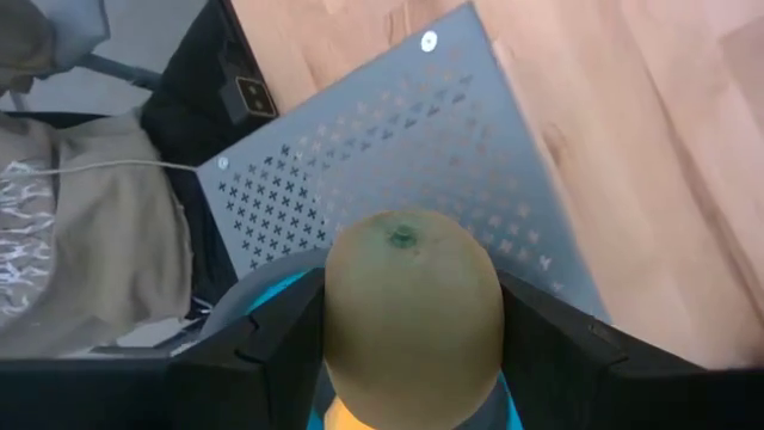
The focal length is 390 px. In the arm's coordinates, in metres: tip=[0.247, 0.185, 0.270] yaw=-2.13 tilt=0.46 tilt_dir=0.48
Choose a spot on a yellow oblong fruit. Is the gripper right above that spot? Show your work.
Yellow oblong fruit: at (414, 308)
Where the gripper would land: (416, 283)
Gap right in the image ≈ 0.009 m
Gap up in the image ≈ 0.003 m
Image right, in the arm's axes = (cos(yaw), sin(yaw)) = (cos(-2.13), sin(-2.13)) = (-0.531, -0.848)
Image up, in the arm's axes = (-sin(yaw), cos(yaw)) = (0.848, -0.531)
Move = gap right × image right + gap up × image up = 0.009 × (-0.531, -0.848) + 0.003 × (0.848, -0.531) = (-0.002, -0.009) m
New position = tip + move = (0.247, 0.185) + (-0.002, -0.009) = (0.245, 0.176) m
Length of the move = √((-0.002)² + (-0.009)²) = 0.009 m
Lined up (within 0.02 m)? 0.009 < 0.02, so yes
